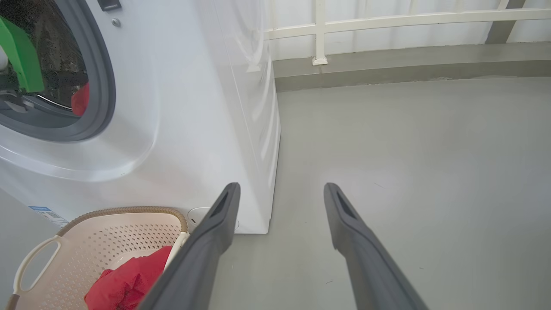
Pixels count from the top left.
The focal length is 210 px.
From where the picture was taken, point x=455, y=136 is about 66 centimeters away.
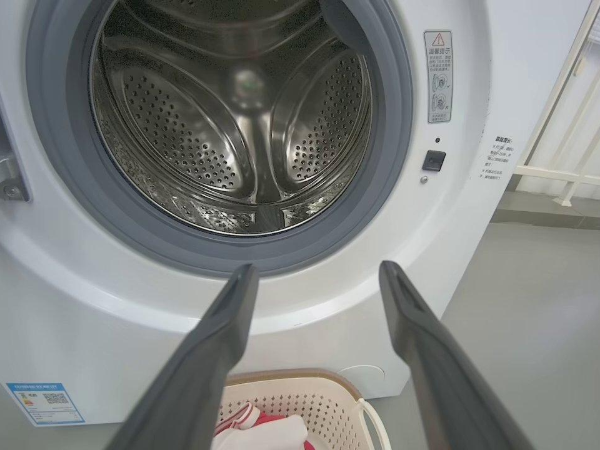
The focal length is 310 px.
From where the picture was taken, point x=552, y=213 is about 135 centimeters away.
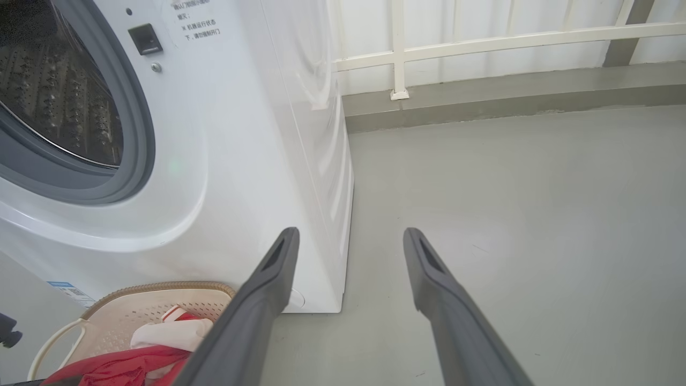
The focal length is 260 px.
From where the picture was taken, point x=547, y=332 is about 41 centimeters away.
